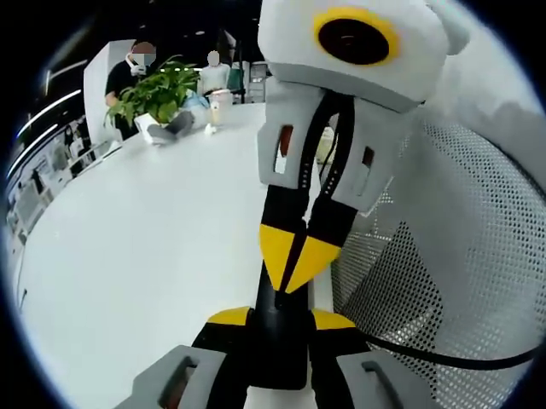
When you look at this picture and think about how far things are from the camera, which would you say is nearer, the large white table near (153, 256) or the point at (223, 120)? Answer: the large white table near (153, 256)
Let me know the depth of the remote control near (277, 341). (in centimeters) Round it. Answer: about 9 cm
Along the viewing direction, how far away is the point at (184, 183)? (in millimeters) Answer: about 268 mm
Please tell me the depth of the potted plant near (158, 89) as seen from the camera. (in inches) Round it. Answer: about 14 in
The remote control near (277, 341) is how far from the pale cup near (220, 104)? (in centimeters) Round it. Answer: about 63 cm
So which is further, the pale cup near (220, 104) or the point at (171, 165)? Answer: the pale cup near (220, 104)
